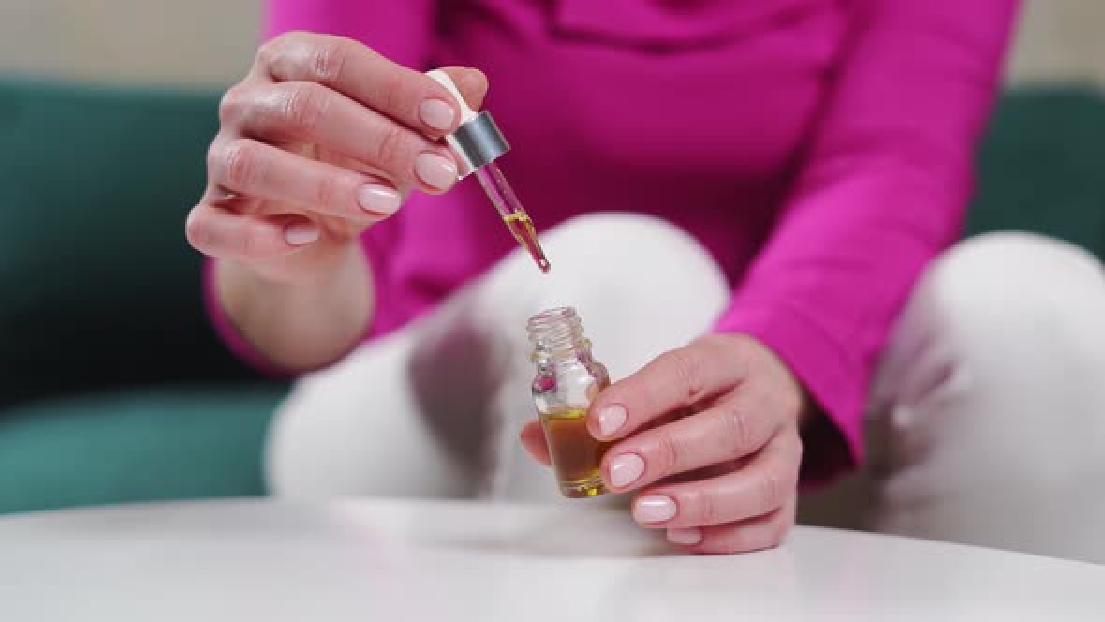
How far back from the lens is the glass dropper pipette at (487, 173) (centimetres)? 59.1cm.
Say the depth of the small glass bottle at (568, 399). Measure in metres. 0.594m.
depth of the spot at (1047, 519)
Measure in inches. 26.1in.
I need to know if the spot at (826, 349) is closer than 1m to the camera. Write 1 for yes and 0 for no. 1
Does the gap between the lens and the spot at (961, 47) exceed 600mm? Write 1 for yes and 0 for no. 1
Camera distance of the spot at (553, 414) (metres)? 0.596m.
